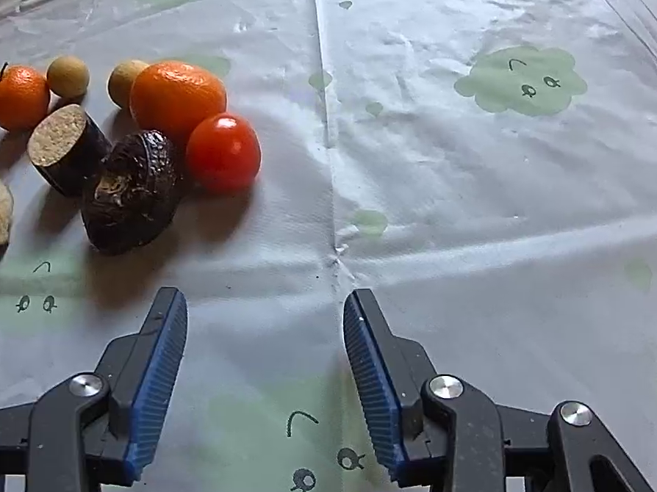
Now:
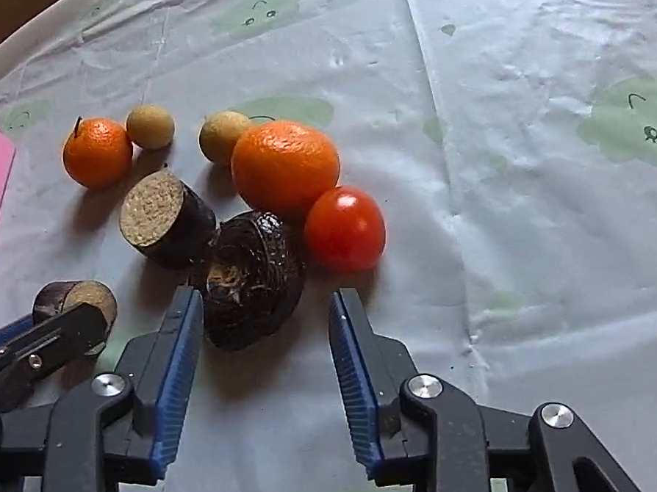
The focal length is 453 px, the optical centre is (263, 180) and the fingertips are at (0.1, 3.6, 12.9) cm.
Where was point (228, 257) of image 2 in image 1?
[116, 168]
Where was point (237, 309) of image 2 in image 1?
[117, 209]
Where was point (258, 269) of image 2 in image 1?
[139, 174]
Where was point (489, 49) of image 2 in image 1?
[380, 20]
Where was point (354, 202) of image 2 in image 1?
[232, 125]
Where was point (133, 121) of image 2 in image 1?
[53, 70]
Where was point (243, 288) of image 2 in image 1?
[125, 192]
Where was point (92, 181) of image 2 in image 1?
[10, 123]
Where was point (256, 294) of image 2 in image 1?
[135, 195]
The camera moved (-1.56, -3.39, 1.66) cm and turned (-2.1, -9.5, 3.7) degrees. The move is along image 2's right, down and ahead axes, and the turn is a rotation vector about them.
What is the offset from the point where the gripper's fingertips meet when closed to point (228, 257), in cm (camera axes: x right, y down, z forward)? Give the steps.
Match in image 1: (116, 168)
Lens distortion: small
Without the rotation = (116, 168) rotated by (2.1, 9.5, -3.7) degrees = (194, 159)
Shift in y = 159 - 257 = -98 px
Pixels from centre = 159 - 180 = -21 px
Depth = (focal length * move down - pixels from centre * move ahead) / shift = (453 * (-3.39) - (-21) * 1.66) / (-98) = (-1535.67 - (-34.86)) / (-98) = -1500.81 / (-98) = 15.3 cm
Right of the camera = (x - centre x) * depth / focal length = (228 - 263) * 15.3 / 453 = -1.2 cm
Down from the camera = (y - centre y) * depth / focal length = (257 - 180) * 15.3 / 453 = 2.6 cm
From the fingertips = (right, down, depth) - fingertips = (-1.2, 2.6, 15.3) - (0.1, 3.6, 12.9) = (-1.3, -1.0, 2.4) cm
Is that point where the fingertips would close? no
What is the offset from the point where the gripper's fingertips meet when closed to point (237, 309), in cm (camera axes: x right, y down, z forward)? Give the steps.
Match in image 1: (117, 209)
Lens distortion: small
Without the rotation = (117, 209) rotated by (2.1, 9.5, -3.7) degrees = (198, 198)
Shift in y = 198 - 309 = -111 px
Pixels from centre = 198 - 180 = 18 px
Depth = (focal length * move down - pixels from centre * move ahead) / shift = (453 * (-3.39) - 18 * 1.66) / (-111) = (-1535.67 - 29.88) / (-111) = -1565.55 / (-111) = 14.1 cm
Right of the camera = (x - centre x) * depth / focal length = (237 - 263) * 14.1 / 453 = -0.8 cm
Down from the camera = (y - centre y) * depth / focal length = (309 - 180) * 14.1 / 453 = 4.0 cm
From the fingertips = (right, down, depth) - fingertips = (-0.8, 4.0, 14.1) - (0.1, 3.6, 12.9) = (-0.9, 0.4, 1.2) cm
Is that point where the fingertips would close? maybe
